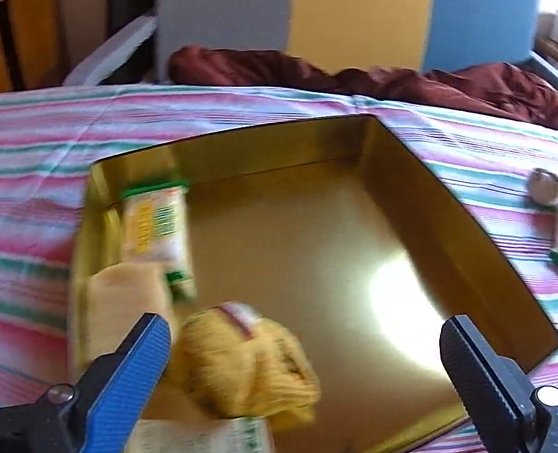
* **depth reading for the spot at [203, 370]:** 16.7 cm
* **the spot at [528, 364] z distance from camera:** 20.3 cm
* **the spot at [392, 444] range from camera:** 18.9 cm
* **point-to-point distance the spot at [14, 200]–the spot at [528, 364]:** 50.4 cm
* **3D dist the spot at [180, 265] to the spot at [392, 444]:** 18.7 cm
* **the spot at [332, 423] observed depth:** 20.2 cm
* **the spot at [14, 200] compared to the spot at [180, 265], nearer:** the spot at [180, 265]
